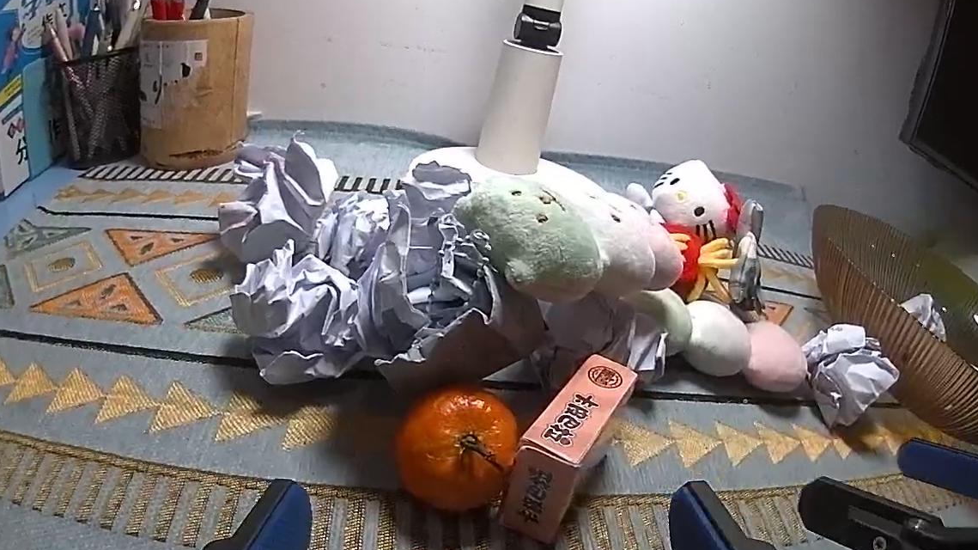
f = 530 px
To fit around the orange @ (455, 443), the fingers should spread 36 millimeters.
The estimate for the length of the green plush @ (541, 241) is 50 millimeters.
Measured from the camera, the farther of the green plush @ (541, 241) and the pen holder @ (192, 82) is the pen holder.
